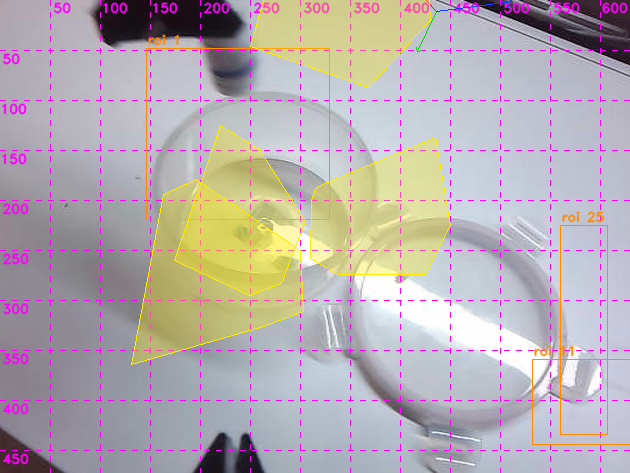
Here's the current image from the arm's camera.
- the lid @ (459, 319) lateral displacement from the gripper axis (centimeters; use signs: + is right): +14
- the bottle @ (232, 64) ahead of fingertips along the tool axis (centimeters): 25
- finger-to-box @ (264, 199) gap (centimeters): 35
